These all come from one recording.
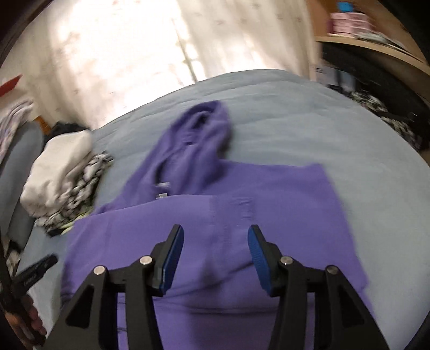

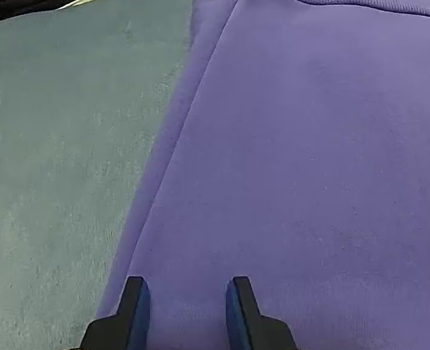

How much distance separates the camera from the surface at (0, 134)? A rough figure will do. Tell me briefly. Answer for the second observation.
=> Approximately 20 centimeters.
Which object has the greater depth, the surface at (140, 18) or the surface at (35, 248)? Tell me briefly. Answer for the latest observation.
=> The surface at (140, 18), I'd say.
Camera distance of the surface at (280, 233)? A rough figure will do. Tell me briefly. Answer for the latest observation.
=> Maybe 13 centimeters.
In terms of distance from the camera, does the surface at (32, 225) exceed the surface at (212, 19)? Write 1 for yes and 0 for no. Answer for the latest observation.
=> 0
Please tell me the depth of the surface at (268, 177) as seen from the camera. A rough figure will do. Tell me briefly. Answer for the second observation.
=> Approximately 14 centimeters.
